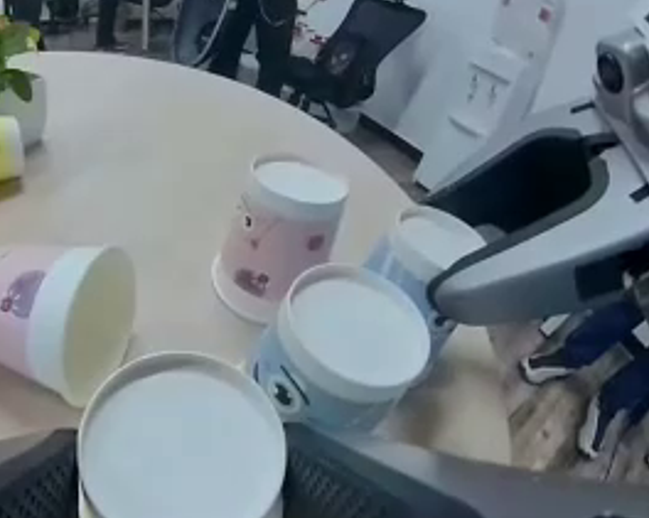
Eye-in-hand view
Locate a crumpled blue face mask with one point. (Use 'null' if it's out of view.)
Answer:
null
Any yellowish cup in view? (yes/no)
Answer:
yes
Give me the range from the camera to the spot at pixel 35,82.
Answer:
0.247 metres
